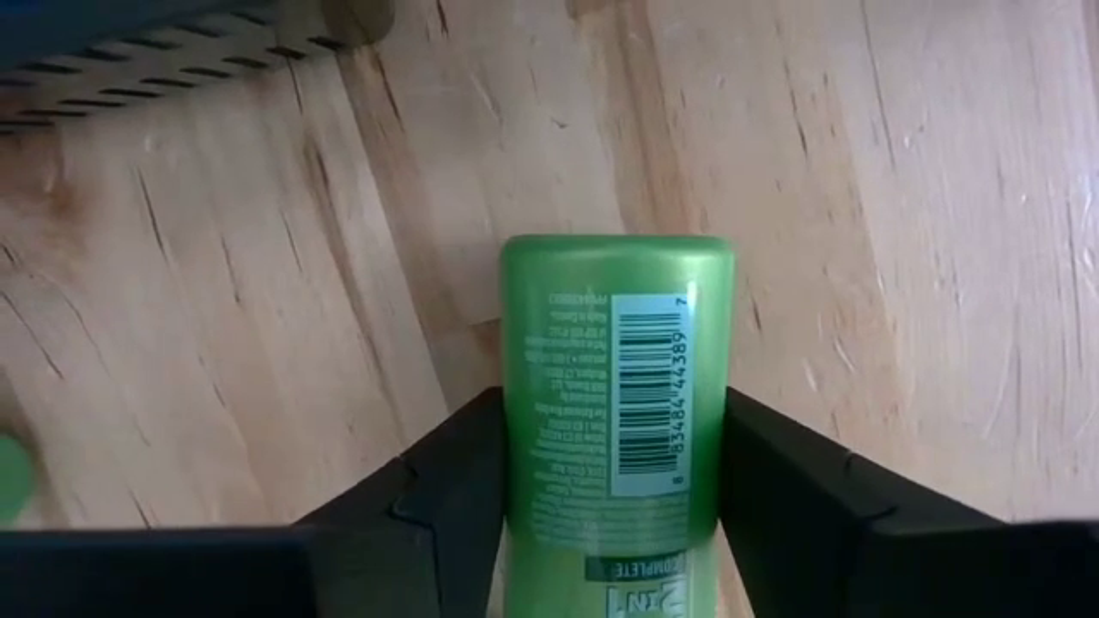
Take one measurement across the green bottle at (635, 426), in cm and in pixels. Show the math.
Actual size ≈ 3.3 cm
Opposite edges: (509, 426), (722, 426)
Size in pixels = 722 - 509 = 213 px
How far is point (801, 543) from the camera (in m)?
0.070
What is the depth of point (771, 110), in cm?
9.8
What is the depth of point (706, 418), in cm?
8.3
